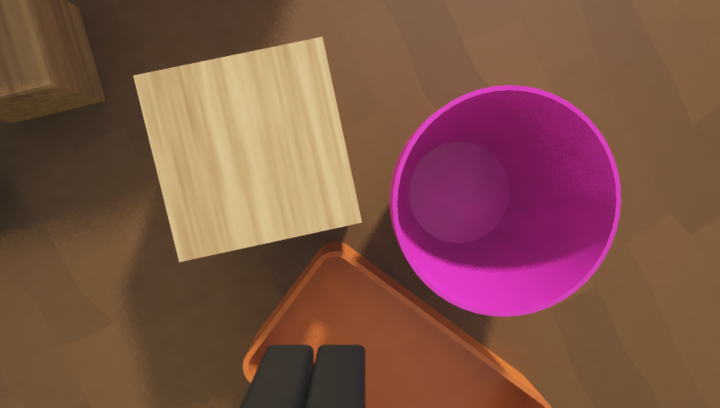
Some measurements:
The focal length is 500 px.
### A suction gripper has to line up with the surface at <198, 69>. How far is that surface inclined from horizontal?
0 deg.

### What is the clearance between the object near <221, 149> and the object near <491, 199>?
0.007 m.

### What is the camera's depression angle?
85 deg.

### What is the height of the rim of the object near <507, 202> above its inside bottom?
0.047 m.

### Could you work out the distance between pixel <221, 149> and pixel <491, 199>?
0.091 m.

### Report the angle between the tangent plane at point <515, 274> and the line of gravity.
11 deg.

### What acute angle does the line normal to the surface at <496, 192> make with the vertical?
0 deg.

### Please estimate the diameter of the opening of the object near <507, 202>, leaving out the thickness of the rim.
0.053 m.

